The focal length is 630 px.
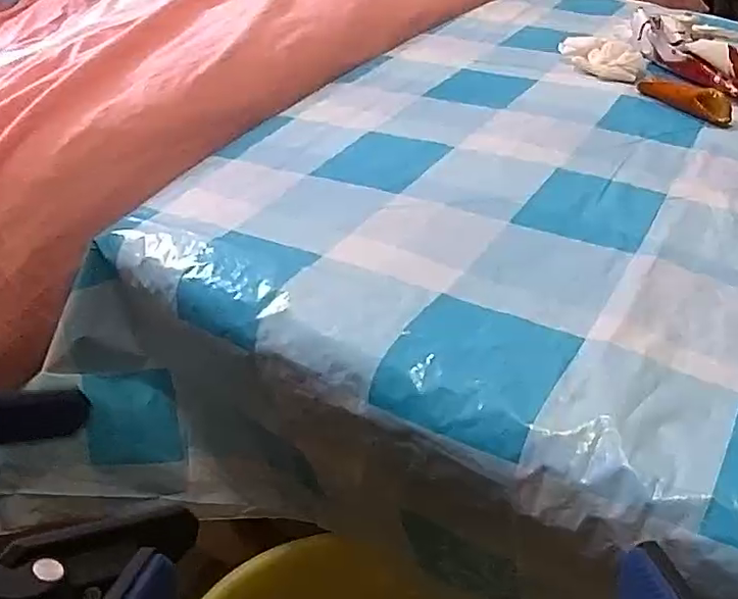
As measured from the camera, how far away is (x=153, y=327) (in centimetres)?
30.5

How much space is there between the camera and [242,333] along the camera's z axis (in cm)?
24.3

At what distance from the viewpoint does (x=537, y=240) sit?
24.9 centimetres

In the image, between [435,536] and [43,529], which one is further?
[43,529]

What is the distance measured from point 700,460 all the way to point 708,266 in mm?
97

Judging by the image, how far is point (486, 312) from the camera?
0.714ft

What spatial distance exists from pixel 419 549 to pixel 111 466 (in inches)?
7.35

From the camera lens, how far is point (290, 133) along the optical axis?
0.367 m

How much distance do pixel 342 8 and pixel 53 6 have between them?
874mm

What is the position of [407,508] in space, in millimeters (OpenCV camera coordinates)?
(14, 78, 226)

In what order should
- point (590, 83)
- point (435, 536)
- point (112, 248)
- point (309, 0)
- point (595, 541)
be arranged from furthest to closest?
point (309, 0) → point (590, 83) → point (112, 248) → point (435, 536) → point (595, 541)

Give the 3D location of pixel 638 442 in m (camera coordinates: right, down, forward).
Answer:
(0.077, 0.039, 0.163)

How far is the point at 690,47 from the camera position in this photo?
1.110 ft

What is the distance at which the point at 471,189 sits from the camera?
0.941 feet

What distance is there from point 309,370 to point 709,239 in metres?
0.171

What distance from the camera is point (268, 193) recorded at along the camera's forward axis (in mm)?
313

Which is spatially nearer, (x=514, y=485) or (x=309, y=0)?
(x=514, y=485)

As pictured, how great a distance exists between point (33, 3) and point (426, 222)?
4.068 feet

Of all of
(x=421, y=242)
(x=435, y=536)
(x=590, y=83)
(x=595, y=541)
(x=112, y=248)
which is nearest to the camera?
(x=595, y=541)

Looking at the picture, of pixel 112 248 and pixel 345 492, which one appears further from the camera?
pixel 112 248

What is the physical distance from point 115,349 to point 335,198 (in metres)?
0.149

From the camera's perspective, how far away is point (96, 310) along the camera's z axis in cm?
32.1

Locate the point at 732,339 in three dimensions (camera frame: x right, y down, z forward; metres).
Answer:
(0.123, 0.010, 0.188)
